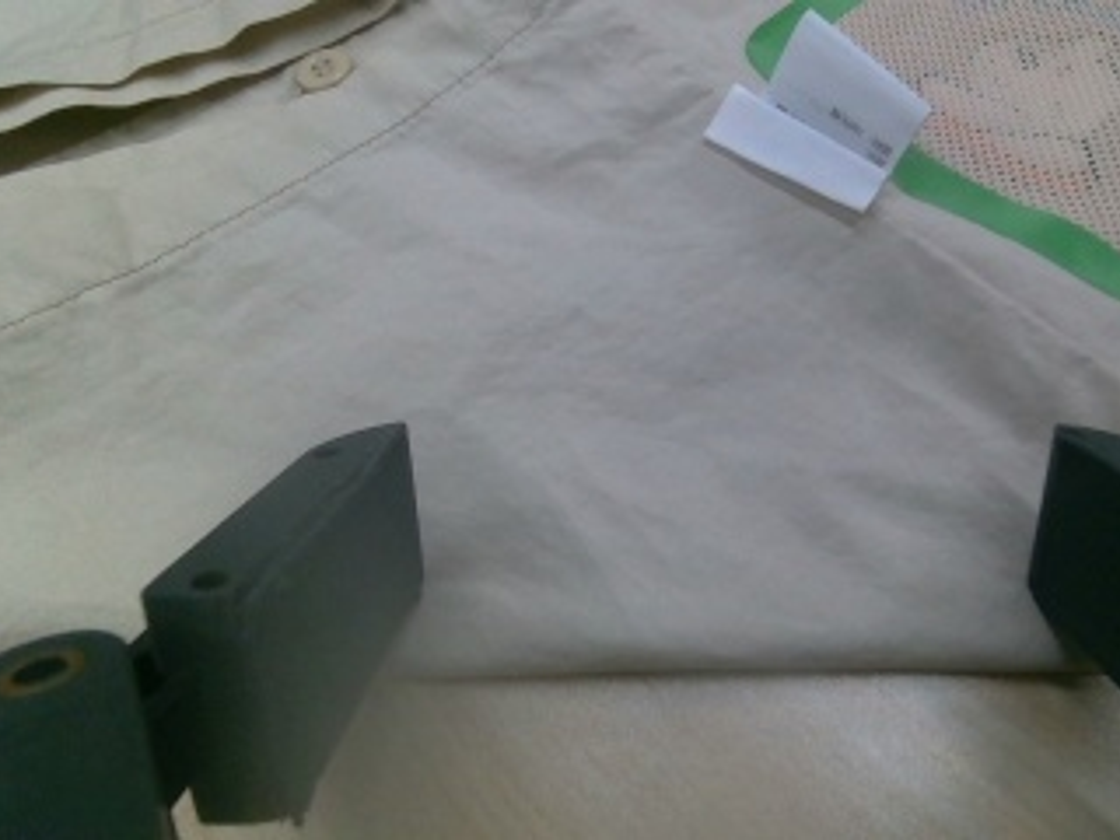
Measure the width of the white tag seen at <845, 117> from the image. The true width of the white tag seen at <845, 117> is 25 millimeters.
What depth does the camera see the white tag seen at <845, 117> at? From the lens, the white tag seen at <845, 117> is about 120 millimeters away.
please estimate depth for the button From the lens, the button is about 145 millimeters away.
